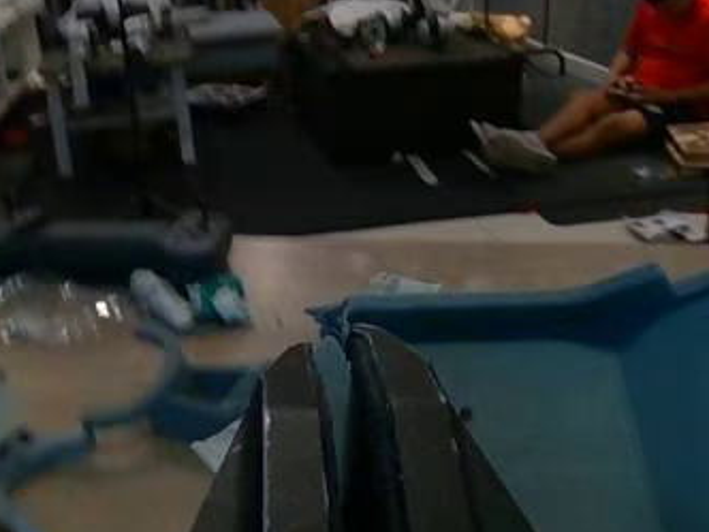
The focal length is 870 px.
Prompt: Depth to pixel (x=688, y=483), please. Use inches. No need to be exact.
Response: 6 in.

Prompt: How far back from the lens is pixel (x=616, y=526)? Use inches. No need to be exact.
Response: 5 in.

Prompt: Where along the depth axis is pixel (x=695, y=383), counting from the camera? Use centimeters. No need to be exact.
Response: 15 cm.

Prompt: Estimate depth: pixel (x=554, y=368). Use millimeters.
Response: 159 mm.

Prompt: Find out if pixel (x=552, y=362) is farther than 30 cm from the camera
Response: No.

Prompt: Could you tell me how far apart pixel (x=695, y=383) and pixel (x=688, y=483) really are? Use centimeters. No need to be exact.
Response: 2 cm.

